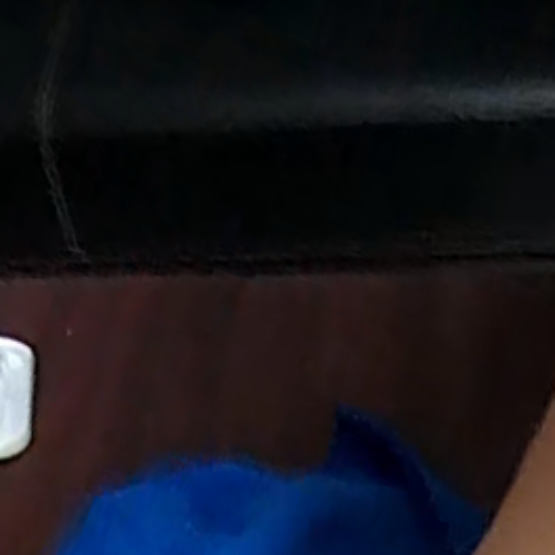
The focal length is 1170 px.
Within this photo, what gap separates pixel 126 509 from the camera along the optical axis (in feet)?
1.249

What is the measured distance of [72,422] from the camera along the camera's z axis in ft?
1.608

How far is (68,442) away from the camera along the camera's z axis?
48.4cm

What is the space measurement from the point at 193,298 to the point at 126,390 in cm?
4.9

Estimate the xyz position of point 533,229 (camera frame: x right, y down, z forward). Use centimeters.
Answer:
(31.7, -6.1, 146.7)

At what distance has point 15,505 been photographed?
46.3 centimetres

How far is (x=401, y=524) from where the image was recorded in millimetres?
397

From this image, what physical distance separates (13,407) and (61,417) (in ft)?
0.066

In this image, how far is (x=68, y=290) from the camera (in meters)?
0.544

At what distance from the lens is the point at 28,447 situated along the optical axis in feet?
1.582

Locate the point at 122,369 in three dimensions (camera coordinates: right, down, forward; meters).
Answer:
(-0.065, 0.038, 0.497)

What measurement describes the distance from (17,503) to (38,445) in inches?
1.11

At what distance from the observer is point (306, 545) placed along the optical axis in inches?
14.65

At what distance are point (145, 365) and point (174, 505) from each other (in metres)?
0.124

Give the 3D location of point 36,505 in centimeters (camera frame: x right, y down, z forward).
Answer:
(-9.3, 8.7, 46.3)

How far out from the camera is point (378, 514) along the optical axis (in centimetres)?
39.8
